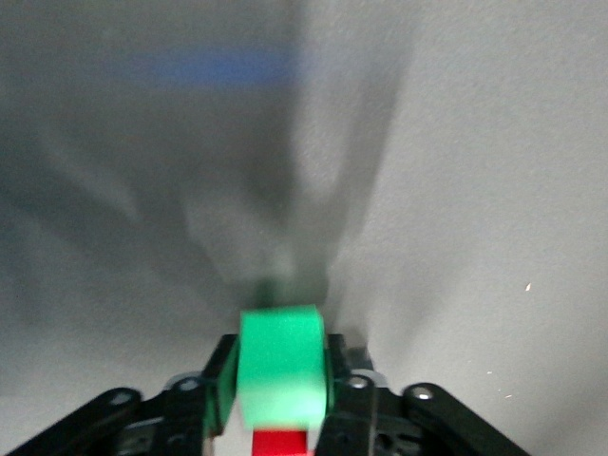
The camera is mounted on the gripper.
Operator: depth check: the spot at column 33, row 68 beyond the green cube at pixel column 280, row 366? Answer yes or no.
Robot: no
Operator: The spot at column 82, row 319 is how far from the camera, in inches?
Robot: 6.4 in
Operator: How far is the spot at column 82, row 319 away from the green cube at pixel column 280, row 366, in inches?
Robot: 3.7 in
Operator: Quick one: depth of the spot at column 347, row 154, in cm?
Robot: 13.0 cm
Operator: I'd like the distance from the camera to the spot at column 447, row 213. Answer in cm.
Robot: 14.9 cm
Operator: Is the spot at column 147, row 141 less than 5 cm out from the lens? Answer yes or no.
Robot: no
